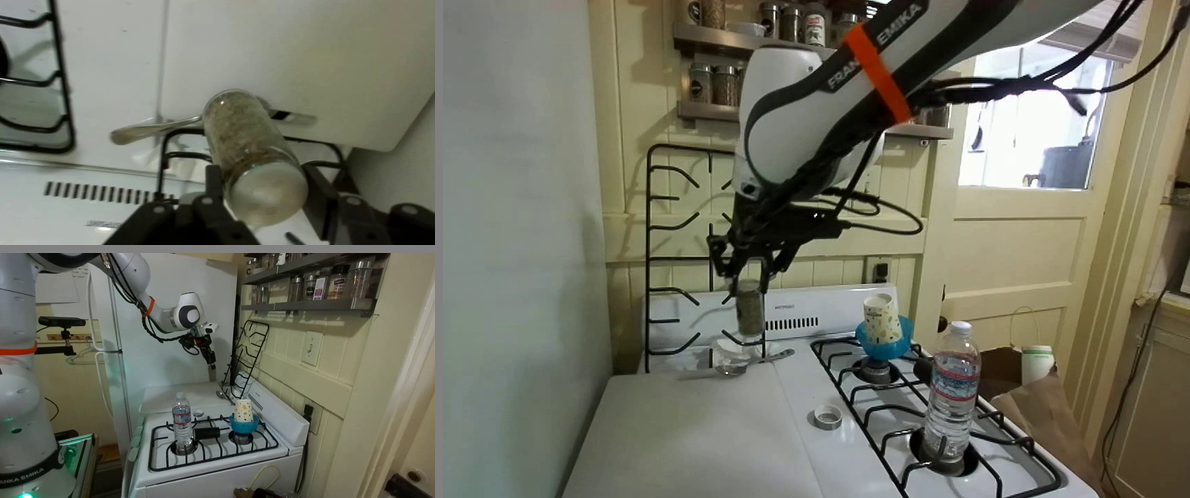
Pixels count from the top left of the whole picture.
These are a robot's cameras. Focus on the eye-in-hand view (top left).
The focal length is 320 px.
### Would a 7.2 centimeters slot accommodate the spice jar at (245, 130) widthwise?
yes

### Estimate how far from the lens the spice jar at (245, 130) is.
17.8 centimeters

